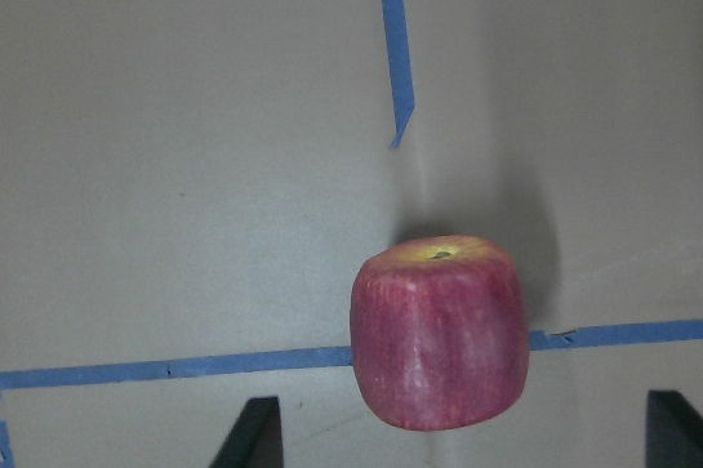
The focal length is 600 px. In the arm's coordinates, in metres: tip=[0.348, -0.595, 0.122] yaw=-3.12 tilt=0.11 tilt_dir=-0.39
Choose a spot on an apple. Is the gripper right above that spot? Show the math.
Apple: pixel (440, 339)
Spot straight below the gripper: (465, 329)
Offset right in the picture: about -0.009 m
Offset up in the picture: about -0.004 m
Picture right, in the arm's axes = (cos(yaw), sin(yaw)) = (cos(-3.12), sin(-3.12)) = (-1.000, -0.022)
Picture up, in the arm's axes = (-sin(yaw), cos(yaw)) = (0.022, -1.000)
Move = offset right * picture right + offset up * picture up = -0.009 * (-1.000, -0.022) + (-0.004) * (0.022, -1.000) = (0.009, 0.004) m
New position = tip + move = (0.348, -0.595) + (0.009, 0.004) = (0.357, -0.591) m
Length of the move = sqrt(0.009^2 + 0.004^2) = 0.010 m
Lined up (within 0.02 m)? 0.010 < 0.02, so yes
